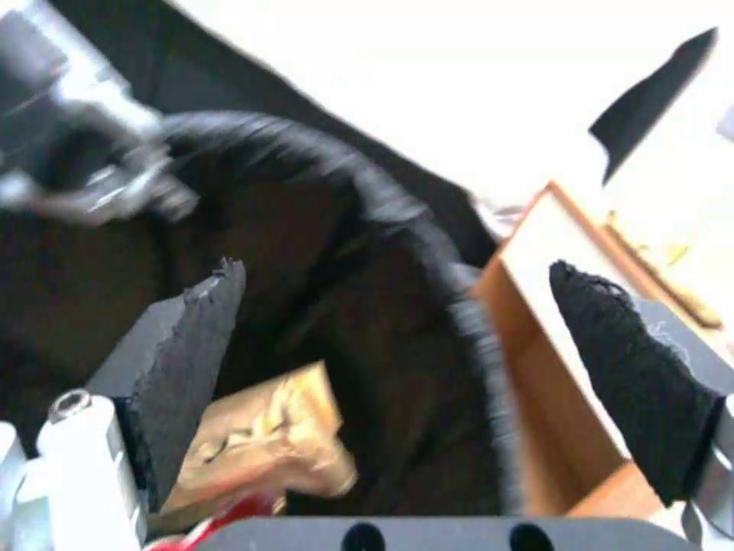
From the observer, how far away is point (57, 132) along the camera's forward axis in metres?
0.130

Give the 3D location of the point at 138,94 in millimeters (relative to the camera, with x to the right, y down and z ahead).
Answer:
(-328, -195, 529)

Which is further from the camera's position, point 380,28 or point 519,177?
point 519,177

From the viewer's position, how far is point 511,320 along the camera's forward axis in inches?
36.94

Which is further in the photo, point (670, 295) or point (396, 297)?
point (670, 295)

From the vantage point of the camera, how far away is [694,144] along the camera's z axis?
0.849 meters

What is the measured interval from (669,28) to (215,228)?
3.437ft

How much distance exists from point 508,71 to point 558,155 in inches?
14.49

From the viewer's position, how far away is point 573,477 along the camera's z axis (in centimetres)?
81.7

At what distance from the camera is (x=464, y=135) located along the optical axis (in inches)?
24.80

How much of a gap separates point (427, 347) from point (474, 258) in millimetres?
691

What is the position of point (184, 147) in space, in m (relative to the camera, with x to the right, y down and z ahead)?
(-0.098, -0.052, 0.198)

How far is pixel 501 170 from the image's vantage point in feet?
2.187

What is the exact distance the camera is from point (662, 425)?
8.1 cm

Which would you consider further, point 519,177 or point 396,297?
point 519,177

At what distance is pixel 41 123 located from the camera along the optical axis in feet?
0.421

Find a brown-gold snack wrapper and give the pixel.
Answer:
[267, 436]
